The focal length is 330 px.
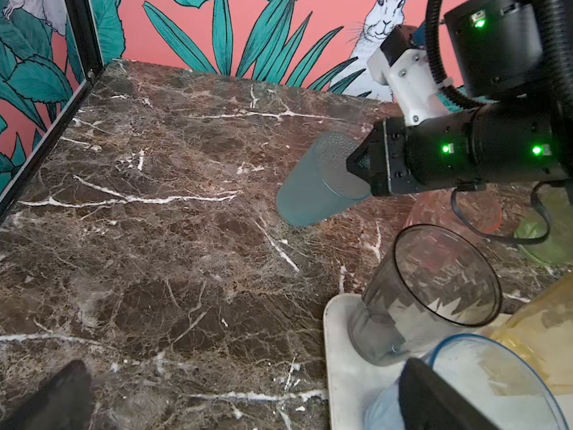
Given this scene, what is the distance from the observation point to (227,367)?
33.9 cm

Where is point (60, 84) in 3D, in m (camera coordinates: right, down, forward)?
(-0.410, -0.221, 0.531)

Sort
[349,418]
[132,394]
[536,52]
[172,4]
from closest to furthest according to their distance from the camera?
1. [536,52]
2. [132,394]
3. [349,418]
4. [172,4]

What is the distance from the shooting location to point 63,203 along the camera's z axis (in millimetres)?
394

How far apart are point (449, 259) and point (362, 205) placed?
0.198m

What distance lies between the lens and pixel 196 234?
1.363 feet

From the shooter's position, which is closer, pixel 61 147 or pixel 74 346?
pixel 74 346

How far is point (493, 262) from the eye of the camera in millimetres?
498

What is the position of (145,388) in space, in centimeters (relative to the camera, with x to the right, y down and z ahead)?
(-13.7, 15.3, 31.1)

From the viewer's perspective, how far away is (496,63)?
0.707 ft

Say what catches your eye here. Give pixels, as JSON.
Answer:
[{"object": "pink glass", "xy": [437, 214]}]

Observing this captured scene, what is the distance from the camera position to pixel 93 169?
43.5 centimetres

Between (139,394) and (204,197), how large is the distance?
232 mm

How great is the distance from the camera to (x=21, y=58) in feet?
1.377

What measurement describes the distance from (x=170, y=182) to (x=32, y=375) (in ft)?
0.837

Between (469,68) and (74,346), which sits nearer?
(469,68)

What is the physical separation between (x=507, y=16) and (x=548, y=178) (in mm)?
97

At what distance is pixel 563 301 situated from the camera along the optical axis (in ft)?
1.035
